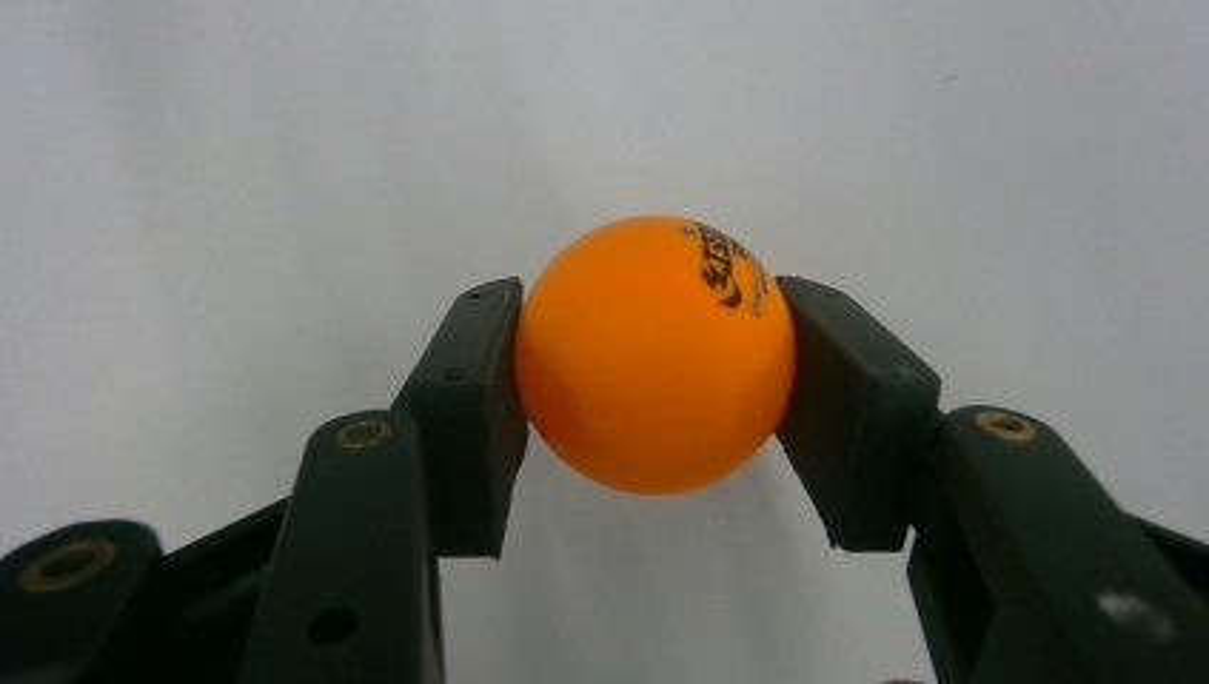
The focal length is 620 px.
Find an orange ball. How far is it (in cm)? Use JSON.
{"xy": [657, 329], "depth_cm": 8.4}
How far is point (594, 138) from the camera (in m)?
0.15
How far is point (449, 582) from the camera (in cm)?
14.6
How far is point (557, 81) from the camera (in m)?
0.15
